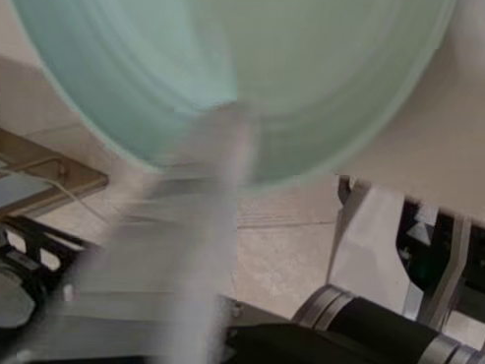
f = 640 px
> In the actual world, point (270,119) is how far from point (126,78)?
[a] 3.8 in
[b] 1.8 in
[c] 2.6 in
c
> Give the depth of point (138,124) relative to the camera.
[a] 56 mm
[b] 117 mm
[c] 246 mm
c
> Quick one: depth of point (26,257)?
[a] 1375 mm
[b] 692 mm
b
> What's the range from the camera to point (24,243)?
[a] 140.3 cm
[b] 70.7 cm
b
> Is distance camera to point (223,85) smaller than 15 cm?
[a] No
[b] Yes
a
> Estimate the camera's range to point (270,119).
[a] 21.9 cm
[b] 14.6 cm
a
